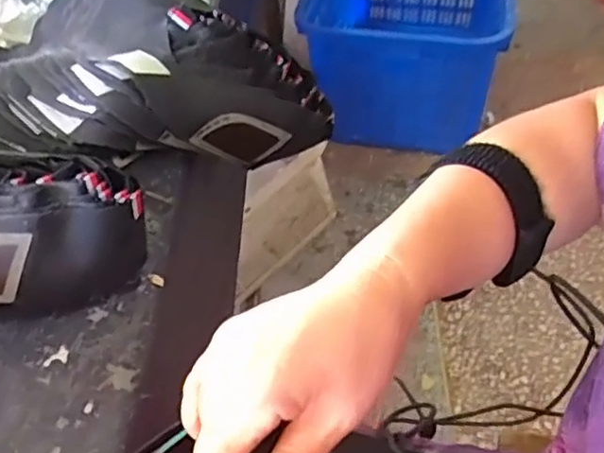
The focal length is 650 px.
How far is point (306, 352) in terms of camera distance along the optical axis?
0.794ft

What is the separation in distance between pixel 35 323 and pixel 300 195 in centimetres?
73.5

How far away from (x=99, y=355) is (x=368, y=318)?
8.06 inches

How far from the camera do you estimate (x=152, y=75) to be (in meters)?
0.48

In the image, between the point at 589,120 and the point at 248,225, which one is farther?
the point at 248,225

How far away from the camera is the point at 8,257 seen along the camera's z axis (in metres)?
0.38

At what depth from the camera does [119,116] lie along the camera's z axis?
0.47m

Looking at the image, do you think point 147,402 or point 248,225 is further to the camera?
point 248,225

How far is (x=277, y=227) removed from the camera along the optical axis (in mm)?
1122

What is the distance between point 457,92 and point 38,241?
1.19m

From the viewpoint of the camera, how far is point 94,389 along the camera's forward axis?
0.38 m

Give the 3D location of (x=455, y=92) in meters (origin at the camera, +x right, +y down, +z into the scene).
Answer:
(0.337, -0.296, 1.418)

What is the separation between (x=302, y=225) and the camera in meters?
1.17

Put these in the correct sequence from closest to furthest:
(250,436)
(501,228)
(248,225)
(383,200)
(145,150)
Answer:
1. (250,436)
2. (501,228)
3. (145,150)
4. (248,225)
5. (383,200)

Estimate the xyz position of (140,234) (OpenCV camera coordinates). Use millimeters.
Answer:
(-98, 4, 399)

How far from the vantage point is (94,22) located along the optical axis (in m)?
0.53

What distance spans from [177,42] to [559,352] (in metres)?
0.97

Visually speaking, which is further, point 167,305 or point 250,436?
point 167,305

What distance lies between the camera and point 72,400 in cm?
37.2

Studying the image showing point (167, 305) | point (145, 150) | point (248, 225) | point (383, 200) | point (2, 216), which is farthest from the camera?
point (383, 200)

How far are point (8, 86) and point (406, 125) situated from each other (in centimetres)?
112.2

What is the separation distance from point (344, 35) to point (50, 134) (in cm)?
91.1

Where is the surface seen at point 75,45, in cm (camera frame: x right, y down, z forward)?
(-18.2, -14.5, 52.1)
